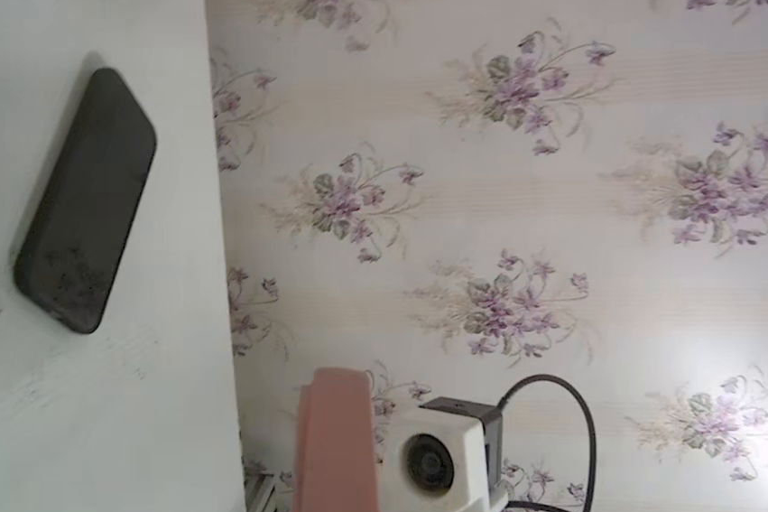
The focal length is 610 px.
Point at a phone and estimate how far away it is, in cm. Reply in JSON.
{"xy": [77, 237], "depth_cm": 36.4}
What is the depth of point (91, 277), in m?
0.375
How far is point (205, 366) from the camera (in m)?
0.561
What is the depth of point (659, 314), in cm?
63.9
